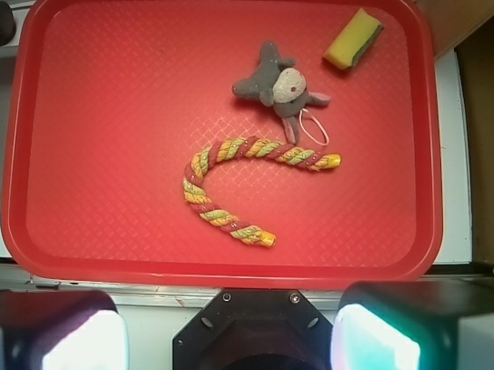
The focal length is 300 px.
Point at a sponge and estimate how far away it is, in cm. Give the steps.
Location: (353, 38)
Opposite edges: (341, 31), (366, 51)
Size in pixels = √((366 - 341)² + (51 - 31)²) = 32 px
Physical size ≈ 3.2 cm
Distance from the camera = focal length · physical size / size in pixels = 300 · 3.2 / 32 = 30.0 cm
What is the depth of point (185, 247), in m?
0.294
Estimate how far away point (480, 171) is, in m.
0.282
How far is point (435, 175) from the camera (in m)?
0.275
